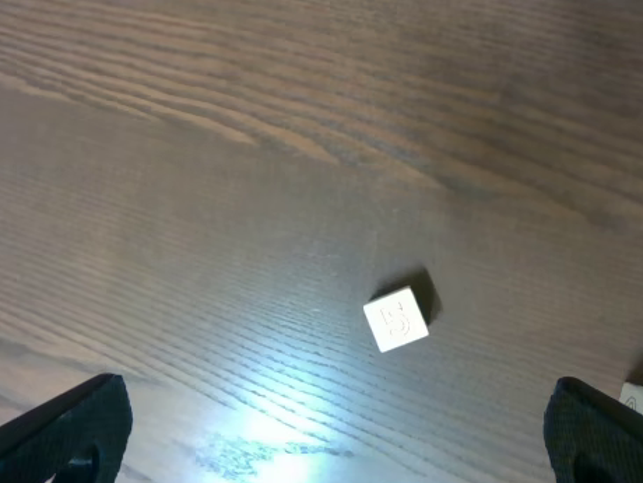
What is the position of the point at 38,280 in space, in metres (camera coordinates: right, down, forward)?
(-0.219, 0.030, 0.355)

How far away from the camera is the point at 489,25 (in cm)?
29.8

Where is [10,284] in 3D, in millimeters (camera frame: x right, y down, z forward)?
(-244, 34, 360)

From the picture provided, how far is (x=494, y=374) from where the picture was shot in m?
0.284

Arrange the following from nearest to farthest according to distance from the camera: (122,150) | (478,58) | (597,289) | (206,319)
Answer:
1. (597,289)
2. (478,58)
3. (206,319)
4. (122,150)

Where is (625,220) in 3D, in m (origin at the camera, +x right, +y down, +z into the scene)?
(0.187, -0.013, 0.273)

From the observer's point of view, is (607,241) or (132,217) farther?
(132,217)

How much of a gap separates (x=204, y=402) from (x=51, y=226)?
182 mm

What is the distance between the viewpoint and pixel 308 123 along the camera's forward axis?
0.320 meters

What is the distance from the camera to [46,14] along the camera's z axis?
0.371m

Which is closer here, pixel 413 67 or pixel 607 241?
pixel 607 241

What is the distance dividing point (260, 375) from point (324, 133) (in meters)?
0.174

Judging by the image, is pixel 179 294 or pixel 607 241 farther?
pixel 179 294

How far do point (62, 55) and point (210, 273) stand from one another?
0.714ft

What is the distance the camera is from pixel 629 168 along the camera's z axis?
0.274m

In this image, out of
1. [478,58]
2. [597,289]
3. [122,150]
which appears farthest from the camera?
[122,150]

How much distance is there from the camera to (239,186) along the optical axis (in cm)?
32.7

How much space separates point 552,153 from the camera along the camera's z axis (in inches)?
11.18

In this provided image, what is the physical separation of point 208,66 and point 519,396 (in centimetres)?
31.3

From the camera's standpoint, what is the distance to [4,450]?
64 mm

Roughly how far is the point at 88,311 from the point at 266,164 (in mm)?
174

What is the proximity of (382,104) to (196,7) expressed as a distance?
164 millimetres

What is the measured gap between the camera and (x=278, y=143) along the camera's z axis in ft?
1.061
